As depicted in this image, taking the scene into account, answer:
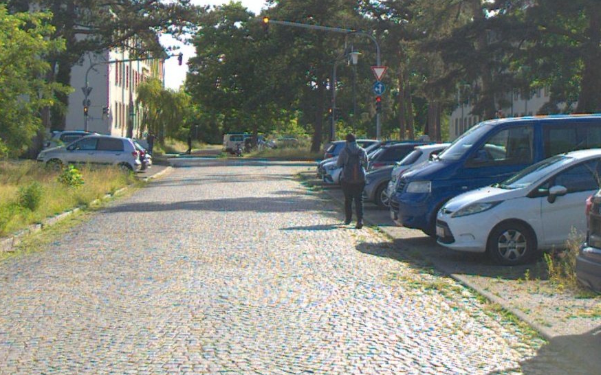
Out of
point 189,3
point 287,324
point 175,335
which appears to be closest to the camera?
point 175,335

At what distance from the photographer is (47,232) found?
746 inches

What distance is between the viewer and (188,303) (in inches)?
403

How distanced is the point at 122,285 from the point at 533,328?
14.1 feet

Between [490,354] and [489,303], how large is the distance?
3.09m

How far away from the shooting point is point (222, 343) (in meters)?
8.25

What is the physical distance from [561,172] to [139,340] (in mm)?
8347

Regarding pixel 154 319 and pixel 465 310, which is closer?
pixel 154 319

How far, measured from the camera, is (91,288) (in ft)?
37.2

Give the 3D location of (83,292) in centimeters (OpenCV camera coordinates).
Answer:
(-215, 100, 1096)

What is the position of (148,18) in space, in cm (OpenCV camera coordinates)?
(-775, -819, 5592)

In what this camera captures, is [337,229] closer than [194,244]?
No

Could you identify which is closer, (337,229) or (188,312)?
(188,312)

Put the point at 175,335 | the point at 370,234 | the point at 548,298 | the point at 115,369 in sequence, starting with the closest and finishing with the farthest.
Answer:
the point at 115,369, the point at 175,335, the point at 548,298, the point at 370,234

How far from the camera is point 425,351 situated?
825cm

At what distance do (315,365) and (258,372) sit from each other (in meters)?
0.38

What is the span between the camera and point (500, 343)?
9133 mm

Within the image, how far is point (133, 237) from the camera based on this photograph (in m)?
17.2

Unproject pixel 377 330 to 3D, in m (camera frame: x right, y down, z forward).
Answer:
(0.62, 1.09, 9.02)

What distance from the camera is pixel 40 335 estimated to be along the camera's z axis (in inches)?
339

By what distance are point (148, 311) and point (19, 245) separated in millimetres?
7846

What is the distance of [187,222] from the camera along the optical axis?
19.8 m

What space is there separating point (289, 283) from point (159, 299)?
1912 millimetres
